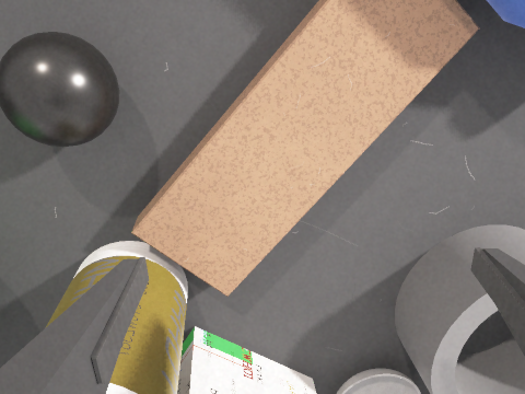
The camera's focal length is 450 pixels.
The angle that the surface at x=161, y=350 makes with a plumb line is 0°.
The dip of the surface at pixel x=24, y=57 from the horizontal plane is 43°.
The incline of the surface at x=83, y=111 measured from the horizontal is 37°.
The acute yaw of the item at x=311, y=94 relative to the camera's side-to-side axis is 49°.
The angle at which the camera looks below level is 68°.
